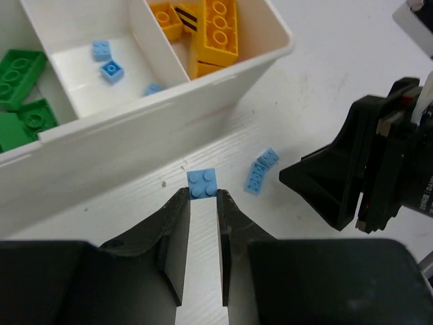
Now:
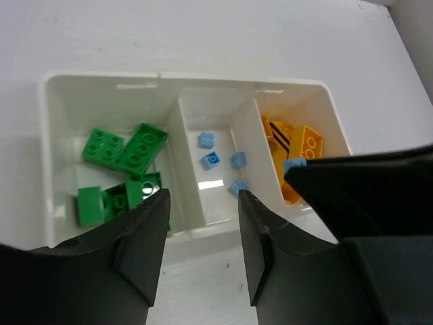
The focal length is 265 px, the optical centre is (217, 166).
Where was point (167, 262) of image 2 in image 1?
[87, 197]
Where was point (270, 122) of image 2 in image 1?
[176, 8]
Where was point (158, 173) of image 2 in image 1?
[43, 100]
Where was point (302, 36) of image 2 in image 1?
out of view
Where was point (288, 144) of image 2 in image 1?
[196, 22]
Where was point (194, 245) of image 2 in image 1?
[116, 171]
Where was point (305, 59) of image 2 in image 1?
out of view
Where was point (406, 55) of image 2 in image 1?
out of view
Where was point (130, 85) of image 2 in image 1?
out of view
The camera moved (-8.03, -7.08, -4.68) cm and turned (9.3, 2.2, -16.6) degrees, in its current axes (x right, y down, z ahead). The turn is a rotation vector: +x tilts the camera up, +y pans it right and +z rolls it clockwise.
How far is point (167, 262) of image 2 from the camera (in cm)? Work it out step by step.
Same point in image 1: (87, 197)
Lens distortion: small
Without the rotation = (87, 197) rotated by (-9.3, -2.2, 16.6) degrees = (61, 200)
Parallax in x = 61 - 167 = -106 px
Pixels from centre = 61 - 217 = -156 px
Depth = (focal length * move right - pixels from centre * move ahead) / parallax = (265 * (-8.03) - (-156) * (-4.68)) / (-106) = (-2127.95 - 730.08) / (-106) = -2858.03 / (-106) = 27.0 cm
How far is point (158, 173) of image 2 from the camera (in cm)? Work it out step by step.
Same point in image 1: (43, 100)
Lens distortion: small
Without the rotation = (43, 100) rotated by (-9.3, -2.2, 16.6) degrees = (56, 96)
Parallax in x = 56 - 158 = -102 px
Pixels from centre = 56 - 217 = -161 px
Depth = (focal length * move right - pixels from centre * move ahead) / parallax = (265 * (-8.03) - (-161) * (-4.68)) / (-102) = (-2127.95 - 753.48) / (-102) = -2881.43 / (-102) = 28.2 cm
